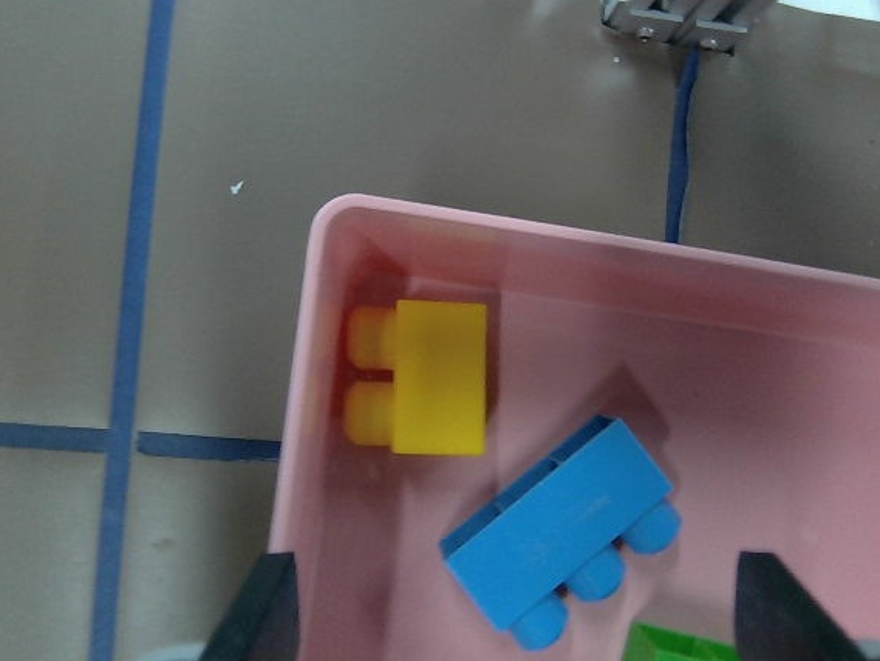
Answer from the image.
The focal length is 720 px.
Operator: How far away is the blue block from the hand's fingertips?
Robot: roughly 14.1 cm
